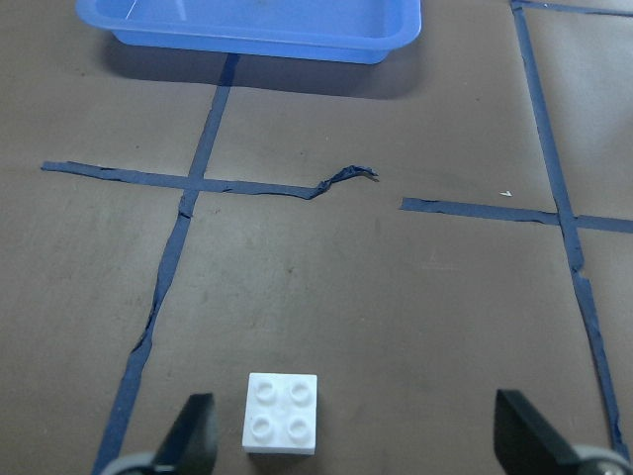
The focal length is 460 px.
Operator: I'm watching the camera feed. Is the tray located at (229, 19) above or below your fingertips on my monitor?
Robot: above
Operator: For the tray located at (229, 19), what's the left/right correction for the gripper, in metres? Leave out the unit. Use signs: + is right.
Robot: -0.088
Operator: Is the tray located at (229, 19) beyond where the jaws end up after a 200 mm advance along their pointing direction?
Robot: yes
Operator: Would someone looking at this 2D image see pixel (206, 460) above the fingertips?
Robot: no
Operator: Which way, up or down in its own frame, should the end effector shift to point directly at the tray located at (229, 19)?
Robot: up
